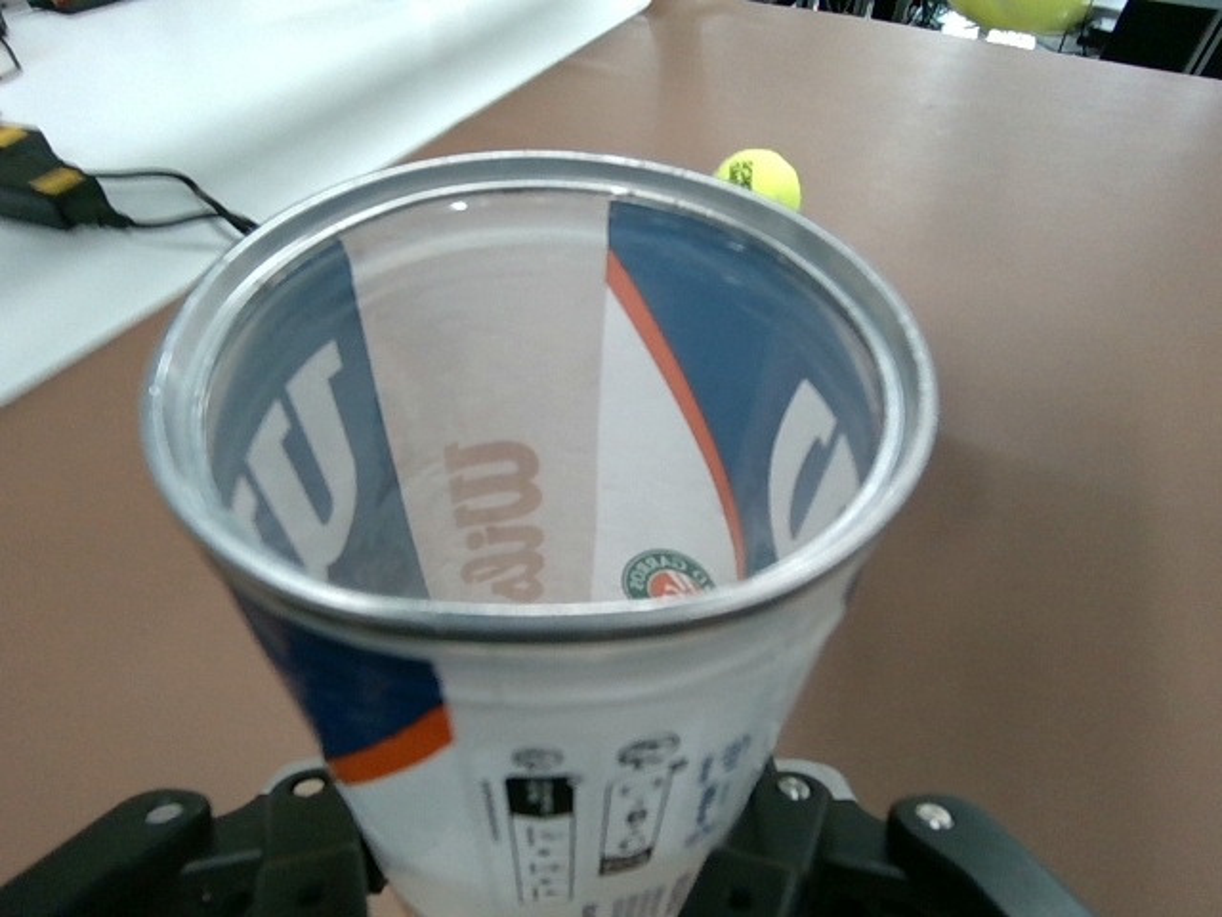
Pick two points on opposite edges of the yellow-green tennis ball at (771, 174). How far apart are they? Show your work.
Actual span ≈ 5.6 cm
Opposite edges: (728, 157), (799, 186)
Span in the image = sqrt((799 - 728)^2 + (186 - 157)^2) = 77 px
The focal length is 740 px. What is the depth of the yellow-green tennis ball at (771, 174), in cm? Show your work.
Depth = focal length * actual span / span in the image = 740 * 5.6 / 77 = 53.8 cm
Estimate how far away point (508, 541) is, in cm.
16.8
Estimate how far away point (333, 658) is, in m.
0.071
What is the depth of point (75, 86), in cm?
76.0
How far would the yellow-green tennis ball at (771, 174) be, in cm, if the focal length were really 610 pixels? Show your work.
Depth = focal length * actual span / span in the image = 610 * 5.6 / 77 = 44.4 cm
